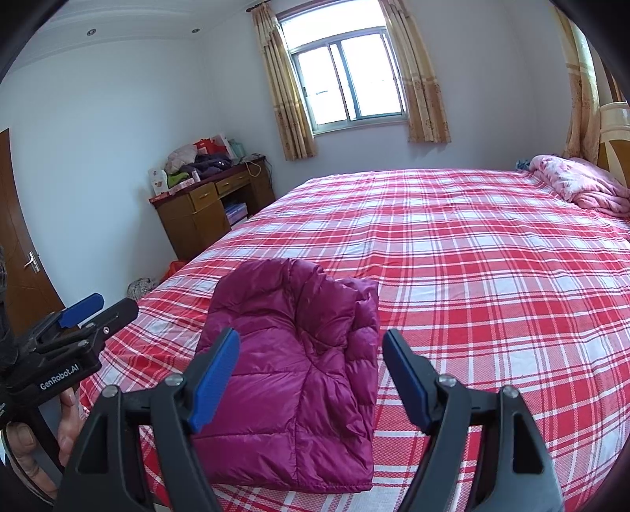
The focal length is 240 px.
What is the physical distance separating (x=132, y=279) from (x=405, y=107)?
9.282ft

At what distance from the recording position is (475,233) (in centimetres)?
48.5

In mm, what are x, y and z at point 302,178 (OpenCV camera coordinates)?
(-53, -962, 2440)

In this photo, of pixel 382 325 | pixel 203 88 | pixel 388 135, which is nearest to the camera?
pixel 382 325

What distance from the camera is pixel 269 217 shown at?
37.78 inches

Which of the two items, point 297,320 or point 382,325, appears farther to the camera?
point 382,325

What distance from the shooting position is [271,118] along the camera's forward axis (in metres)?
2.176

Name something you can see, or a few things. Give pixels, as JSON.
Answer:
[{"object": "door", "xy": [20, 252]}]

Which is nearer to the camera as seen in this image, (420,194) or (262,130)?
(420,194)

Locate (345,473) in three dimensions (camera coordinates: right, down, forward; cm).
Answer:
(3.0, 16.2, 13.8)

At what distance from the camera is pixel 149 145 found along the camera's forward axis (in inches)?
67.27

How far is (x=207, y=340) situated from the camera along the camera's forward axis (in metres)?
0.290

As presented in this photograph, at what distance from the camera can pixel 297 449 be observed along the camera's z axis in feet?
0.515

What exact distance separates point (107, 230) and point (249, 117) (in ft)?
6.118

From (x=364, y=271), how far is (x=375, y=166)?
193.9cm

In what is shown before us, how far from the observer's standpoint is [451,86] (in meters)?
1.320

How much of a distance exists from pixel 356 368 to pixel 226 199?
7.555ft

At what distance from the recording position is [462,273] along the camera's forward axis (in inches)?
15.50
